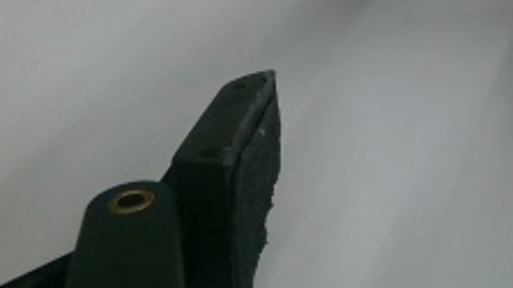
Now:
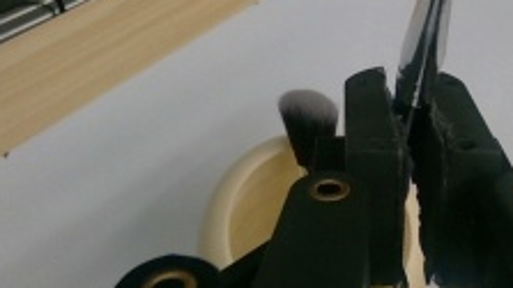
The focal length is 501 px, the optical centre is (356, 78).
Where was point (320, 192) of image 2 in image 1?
on the gripper
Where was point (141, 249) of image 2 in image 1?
out of view
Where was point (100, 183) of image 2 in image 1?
out of view
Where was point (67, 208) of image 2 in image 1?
out of view
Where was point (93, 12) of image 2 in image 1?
out of view
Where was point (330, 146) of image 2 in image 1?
on the gripper
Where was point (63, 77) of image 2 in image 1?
out of view
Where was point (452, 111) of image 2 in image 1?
on the gripper
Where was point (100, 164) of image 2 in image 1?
out of view
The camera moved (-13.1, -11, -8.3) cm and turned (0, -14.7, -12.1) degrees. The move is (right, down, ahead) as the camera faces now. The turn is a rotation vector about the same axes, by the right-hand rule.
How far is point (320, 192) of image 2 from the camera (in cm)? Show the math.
In image 1: it moves with the camera, so can't triangulate
Depth ≈ 7.5 cm
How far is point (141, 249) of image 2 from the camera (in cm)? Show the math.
In image 1: out of view, so can't triangulate
Depth ≈ 28.6 cm
